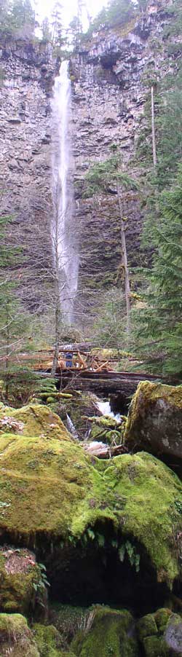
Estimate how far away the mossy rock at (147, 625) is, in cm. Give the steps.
Edges: (145, 615), (150, 636)
Actual span ≈ 15.7 cm
Span in the image = √((150 - 145)² + (636 - 615)²) = 22 px
Focal length ≈ 410 px
Depth = focal length · actual span / span in the image = 410 · 15.7 / 22 = 292.6 cm
